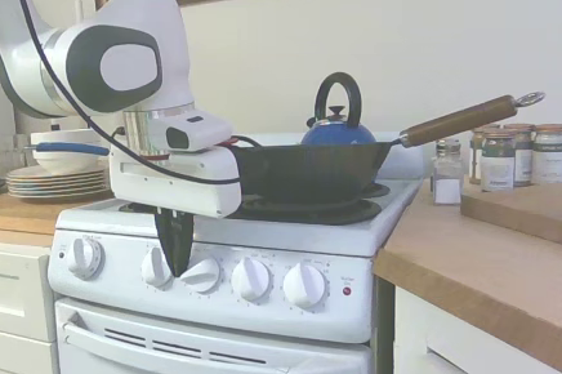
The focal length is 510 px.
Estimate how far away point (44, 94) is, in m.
0.525
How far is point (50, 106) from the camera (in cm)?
53.8
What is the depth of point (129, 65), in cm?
50.7
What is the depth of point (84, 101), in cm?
49.6
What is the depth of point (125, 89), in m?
0.506
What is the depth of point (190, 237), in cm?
64.6
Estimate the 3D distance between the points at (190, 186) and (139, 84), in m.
0.134
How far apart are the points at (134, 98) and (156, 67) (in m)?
0.041
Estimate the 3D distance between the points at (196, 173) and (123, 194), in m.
0.142
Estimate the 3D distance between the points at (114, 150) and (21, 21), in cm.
19.1
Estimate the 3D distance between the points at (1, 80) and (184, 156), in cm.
21.9
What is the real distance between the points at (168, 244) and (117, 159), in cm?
12.8
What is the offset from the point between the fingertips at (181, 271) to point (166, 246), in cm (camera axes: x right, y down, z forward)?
-1.7, -3.3, -1.1
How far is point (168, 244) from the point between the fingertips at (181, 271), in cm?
4.3
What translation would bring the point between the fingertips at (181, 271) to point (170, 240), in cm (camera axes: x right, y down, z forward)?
-1.2, -4.2, -1.7
